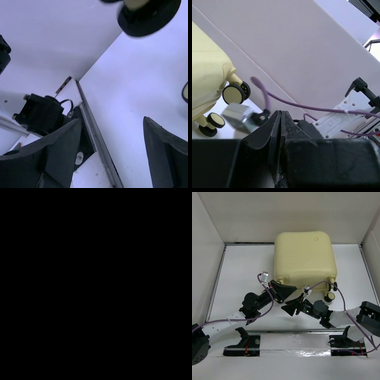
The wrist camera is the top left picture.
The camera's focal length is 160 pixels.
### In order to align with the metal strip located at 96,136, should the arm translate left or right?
left

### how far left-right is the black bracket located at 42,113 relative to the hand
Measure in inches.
left 5.8

